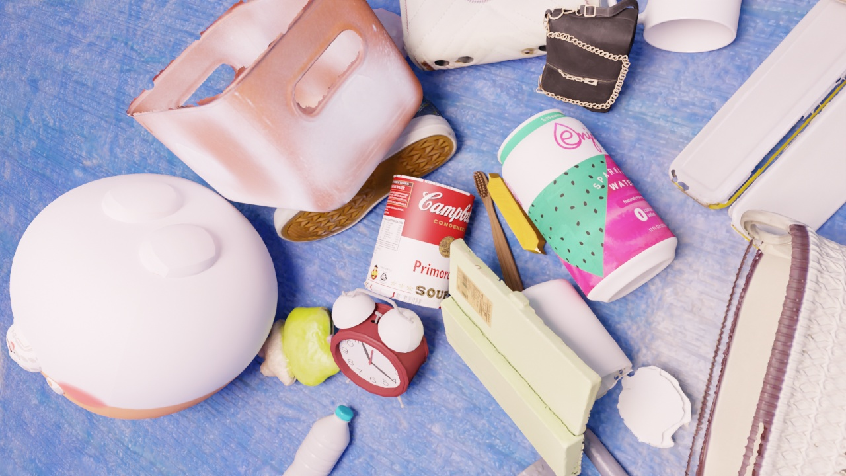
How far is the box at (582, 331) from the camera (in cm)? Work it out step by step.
Opposite edges: (531, 286), (677, 429)
Real size ~ 17.6 cm
Apparent size = sqrt((677 - 531)**2 + (429 - 286)**2) = 204 px
Focal length ~ 610 px
Distance from the camera = focal length * real size / apparent size = 610 * 17.6 / 204 = 52.6 cm
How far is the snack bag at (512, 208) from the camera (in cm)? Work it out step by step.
Opposite edges: (488, 174), (544, 253)
Real size ~ 9.7 cm
Apparent size = sqrt((544 - 488)**2 + (253 - 174)**2) = 97 px
Distance from the camera = focal length * real size / apparent size = 610 * 9.7 / 97 = 61.0 cm
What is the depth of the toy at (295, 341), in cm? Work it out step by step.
Opposite edges: (260, 369), (339, 369)
Real size ~ 9.1 cm
Apparent size = 339 - 260 = 79 px
Distance from the camera = focal length * real size / apparent size = 610 * 9.1 / 79 = 70.3 cm
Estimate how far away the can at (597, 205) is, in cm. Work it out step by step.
Opposite edges: (518, 126), (644, 283)
Real size ~ 17.9 cm
Apparent size = sqrt((644 - 518)**2 + (283 - 126)**2) = 201 px
Distance from the camera = focal length * real size / apparent size = 610 * 17.9 / 201 = 54.3 cm
